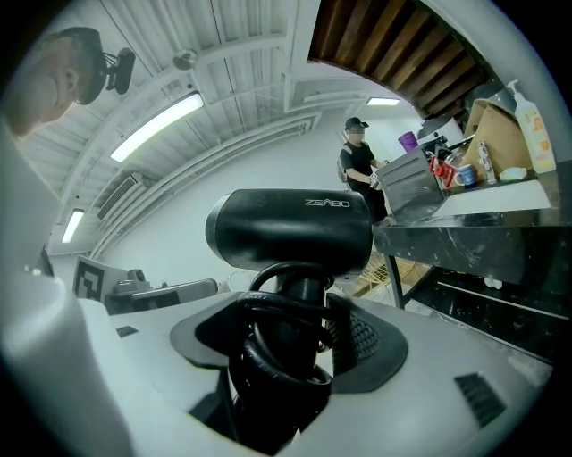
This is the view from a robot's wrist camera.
Find the real distance, not the image one, between pixel (385,300) and pixel (221,162). [m] Round it.
Answer:
3.0 m
delta depth pixel (319,167) vs the black webcam at (290,228)? [m] Round it.
Answer:
2.2 m
Distance of pixel (270,236) from the lens? [m] Round it.
Answer:
0.1 m
Distance of pixel (385,300) from camera < 0.5 m? Answer yes or no.
Answer:
no
Give me the range from the camera to pixel (169,271). [m] Round it.
Answer:
2.0 m
Less than 1.3 m between the lens and pixel (242,141)? Answer yes or no.
Answer:
no
